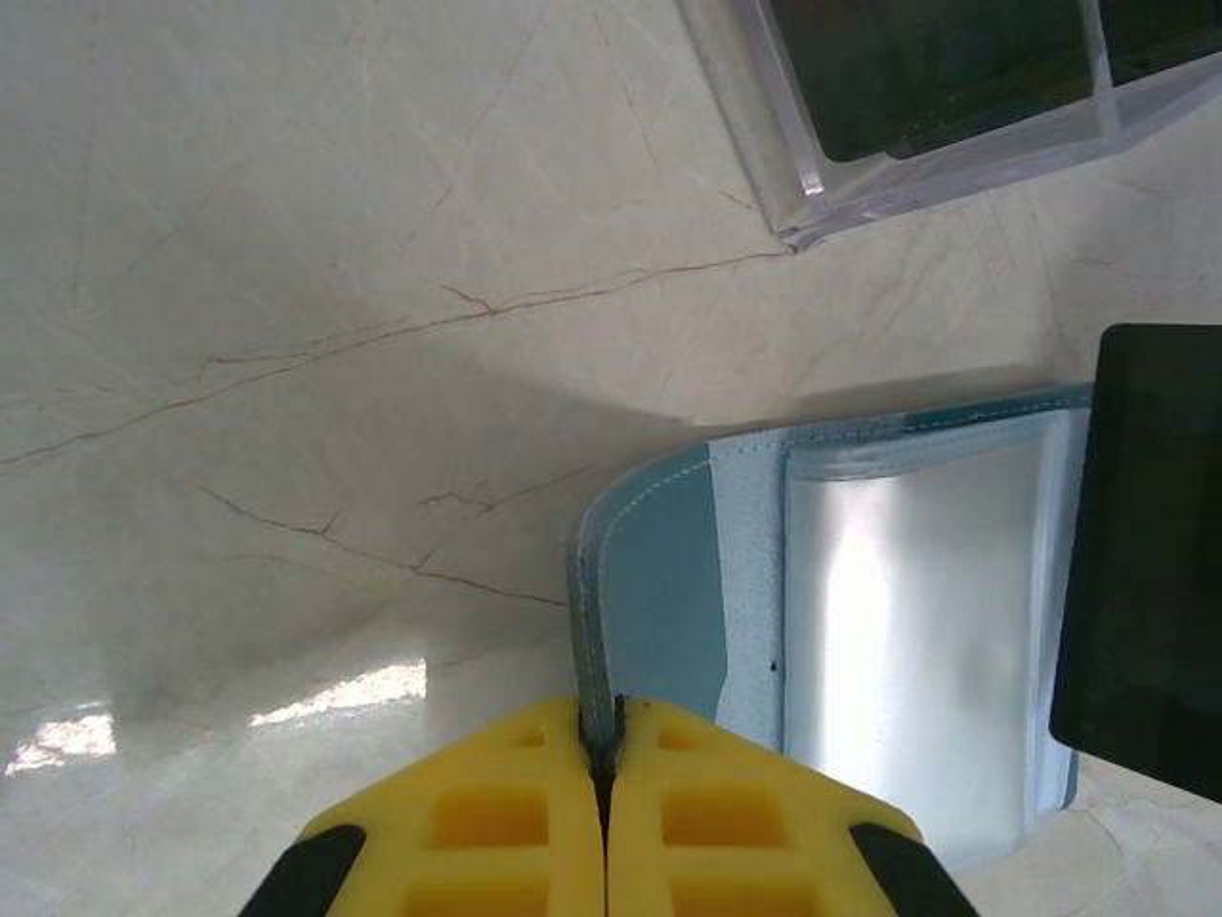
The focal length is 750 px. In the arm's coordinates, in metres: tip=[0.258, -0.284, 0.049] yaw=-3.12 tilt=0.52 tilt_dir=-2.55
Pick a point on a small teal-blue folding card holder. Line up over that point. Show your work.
Small teal-blue folding card holder: pixel (659, 575)
Going straight down, the gripper lands at: (516, 646)
Gap right in the image ≈ 0.022 m
Gap up in the image ≈ 0.012 m
Image right, in the arm's axes = (cos(yaw), sin(yaw)) = (cos(-3.12), sin(-3.12)) = (-1.000, -0.022)
Image up, in the arm's axes = (-sin(yaw), cos(yaw)) = (0.022, -1.000)
Move = gap right × image right + gap up × image up = 0.022 × (-1.000, -0.022) + 0.012 × (0.022, -1.000) = (-0.022, -0.012) m
New position = tip + move = (0.258, -0.284) + (-0.022, -0.012) = (0.236, -0.296) m
Distance to move = √((-0.022)² + (-0.012)²) = 0.025 m
Already lined up (within 0.02 m)? 0.025 ≥ 0.02, so no
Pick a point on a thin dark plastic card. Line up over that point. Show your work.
Thin dark plastic card: pixel (1156, 554)
Going straight down, the gripper lands at: (516, 646)
Gap right in the image ≈ 0.111 m
Gap up in the image ≈ 0.010 m
Image right, in the arm's axes = (cos(yaw), sin(yaw)) = (cos(-3.12), sin(-3.12)) = (-1.000, -0.022)
Image up, in the arm's axes = (-sin(yaw), cos(yaw)) = (0.022, -1.000)
Move = gap right × image right + gap up × image up = 0.111 × (-1.000, -0.022) + 0.010 × (0.022, -1.000) = (-0.111, -0.012) m
New position = tip + move = (0.258, -0.284) + (-0.111, -0.012) = (0.147, -0.296) m
Distance to move = √((-0.111)² + (-0.012)²) = 0.112 m
Already lined up (within 0.02 m)? 0.112 ≥ 0.02, so no
